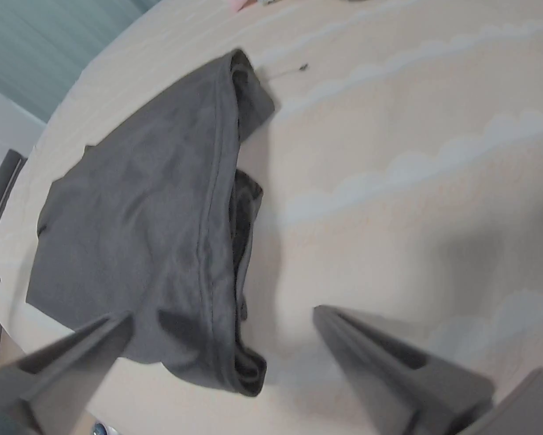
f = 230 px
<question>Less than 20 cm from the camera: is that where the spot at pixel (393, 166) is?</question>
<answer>yes</answer>
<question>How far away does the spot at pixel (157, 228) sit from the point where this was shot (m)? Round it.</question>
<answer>0.12 m</answer>
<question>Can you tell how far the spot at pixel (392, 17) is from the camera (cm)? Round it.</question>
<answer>15 cm</answer>
